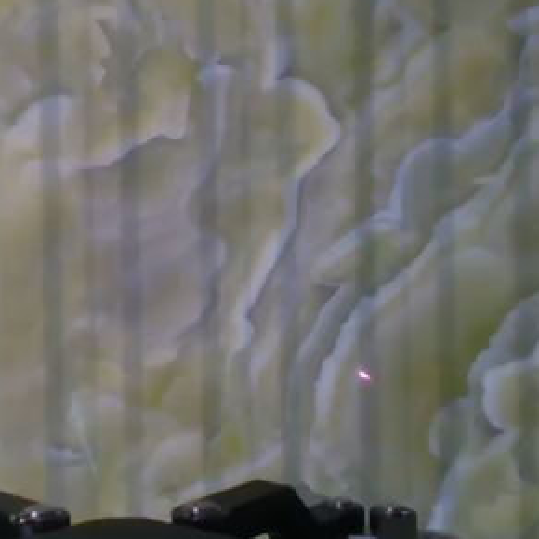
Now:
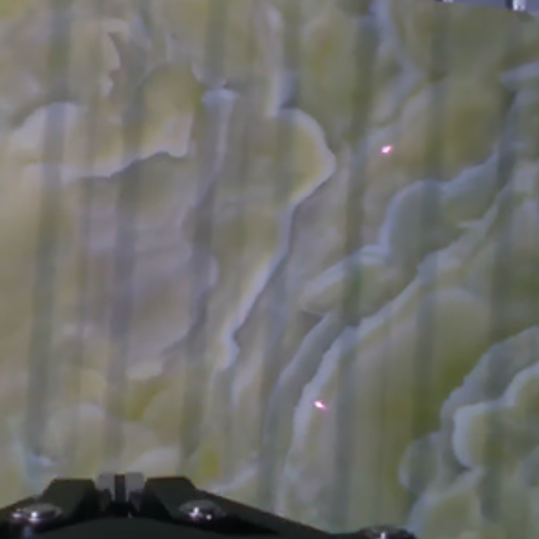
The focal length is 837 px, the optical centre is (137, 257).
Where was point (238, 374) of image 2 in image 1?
[255, 354]
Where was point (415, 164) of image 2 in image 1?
[423, 123]
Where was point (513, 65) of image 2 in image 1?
[521, 10]
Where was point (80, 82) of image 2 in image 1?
[72, 73]
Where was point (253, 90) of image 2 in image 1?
[249, 63]
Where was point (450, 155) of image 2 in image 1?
[459, 110]
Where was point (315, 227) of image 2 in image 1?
[323, 198]
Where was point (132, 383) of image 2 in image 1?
[148, 371]
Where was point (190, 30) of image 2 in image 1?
[178, 9]
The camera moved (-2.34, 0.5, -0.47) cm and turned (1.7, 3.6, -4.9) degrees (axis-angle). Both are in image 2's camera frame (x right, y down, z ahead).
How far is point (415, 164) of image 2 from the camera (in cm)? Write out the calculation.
Match in image 1: (423, 123)
Lens distortion: small
With the camera's turn undone = (423, 123) rotated by (-1.7, -3.6, 4.9) degrees = (374, 173)
Disparity in x = 374 - 415 = -41 px
Pixels from centre = 374 - 137 = 237 px
Depth = (focal length * move right - pixels from centre * move ahead) / disparity = (837 * (-2.34) - 237 * (-0.47)) / (-41) = (-1958.58 - (-111.39)) / (-41) = -1847.19 / (-41) = 45.1 cm
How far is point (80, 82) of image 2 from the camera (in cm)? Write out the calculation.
Match in image 1: (72, 73)
Lens distortion: small
With the camera's turn undone = (72, 73) rotated by (-1.7, -3.6, 4.9) degrees = (34, 91)
Disparity in x = 34 - 80 = -46 px
Pixels from centre = 34 - 137 = -103 px
Depth = (focal length * move right - pixels from centre * move ahead) / disparity = (837 * (-2.34) - (-103) * (-0.47)) / (-46) = (-1958.58 - 48.41) / (-46) = -2006.99 / (-46) = 43.6 cm
